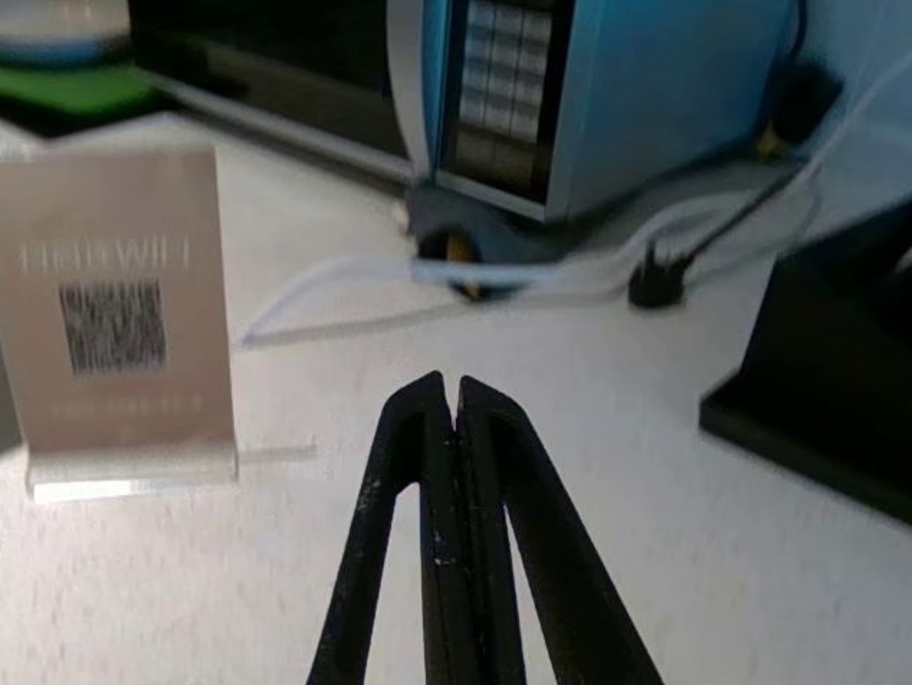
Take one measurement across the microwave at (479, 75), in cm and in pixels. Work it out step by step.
True size ≈ 54.0 cm
Edge pixels: (147, 75), (768, 75)
Size in the image = 768 - 147 = 621 px
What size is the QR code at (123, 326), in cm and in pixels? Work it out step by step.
True size ≈ 4.2 cm
Edge pixels: (67, 330), (163, 324)
Size in the image = √((163 - 67)² + (330 - 324)²) = 96 px
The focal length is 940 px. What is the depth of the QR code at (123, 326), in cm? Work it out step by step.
Depth = focal length · true size / size in the image = 940 · 4.2 / 96 = 41.1 cm
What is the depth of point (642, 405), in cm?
52.0
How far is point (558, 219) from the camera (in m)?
0.670
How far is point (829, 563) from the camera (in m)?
0.425
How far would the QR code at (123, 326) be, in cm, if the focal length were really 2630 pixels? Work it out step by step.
Depth = focal length · true size / size in the image = 2630 · 4.2 / 96 = 115.1 cm
